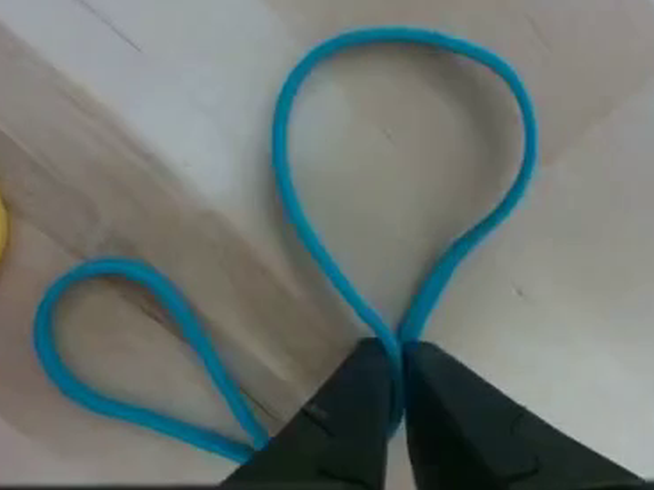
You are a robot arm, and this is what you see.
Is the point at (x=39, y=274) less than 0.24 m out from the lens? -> yes
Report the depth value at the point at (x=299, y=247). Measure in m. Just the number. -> 0.096
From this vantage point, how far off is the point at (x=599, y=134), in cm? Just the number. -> 9.1
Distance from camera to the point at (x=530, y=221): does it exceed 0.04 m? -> yes
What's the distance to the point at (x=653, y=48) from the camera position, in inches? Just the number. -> 3.4
